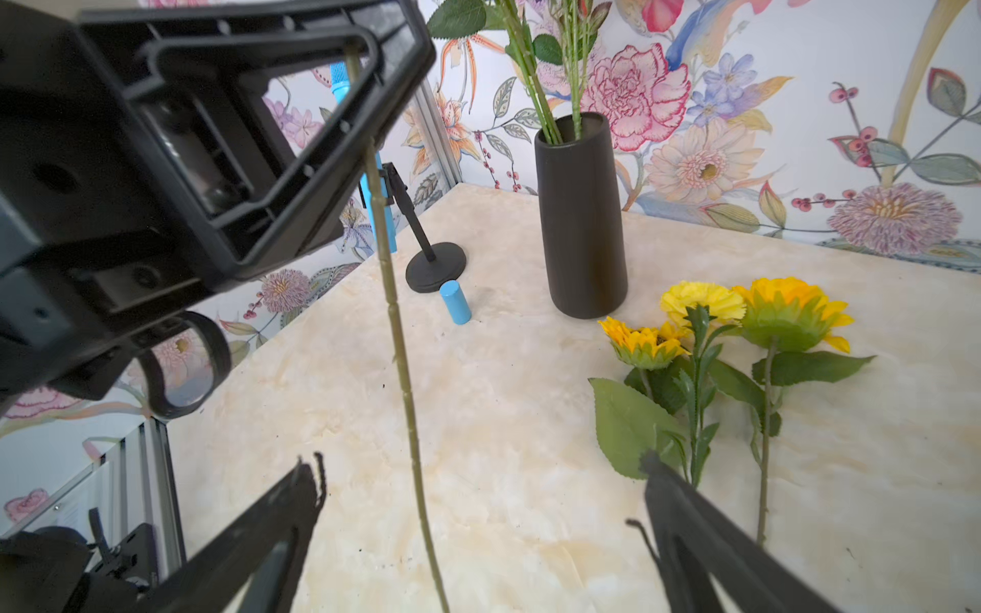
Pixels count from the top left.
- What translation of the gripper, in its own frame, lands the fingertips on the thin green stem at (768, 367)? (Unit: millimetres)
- 259 mm right, 105 mm down, 188 mm forward
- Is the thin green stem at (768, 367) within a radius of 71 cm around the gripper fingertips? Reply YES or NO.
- YES
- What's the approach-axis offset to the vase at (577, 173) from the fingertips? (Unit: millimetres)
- 270 mm
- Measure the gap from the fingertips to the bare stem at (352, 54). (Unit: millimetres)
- 118 mm
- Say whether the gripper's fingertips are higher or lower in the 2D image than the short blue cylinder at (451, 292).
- lower
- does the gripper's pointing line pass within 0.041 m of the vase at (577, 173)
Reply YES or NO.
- NO
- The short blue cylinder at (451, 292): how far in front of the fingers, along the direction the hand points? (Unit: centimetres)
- 36 cm
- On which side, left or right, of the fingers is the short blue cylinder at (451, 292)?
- left
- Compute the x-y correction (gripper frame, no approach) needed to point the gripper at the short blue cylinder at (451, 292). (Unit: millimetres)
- 42 mm left, 120 mm down
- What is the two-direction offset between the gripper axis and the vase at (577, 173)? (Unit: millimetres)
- 89 mm right, 39 mm up
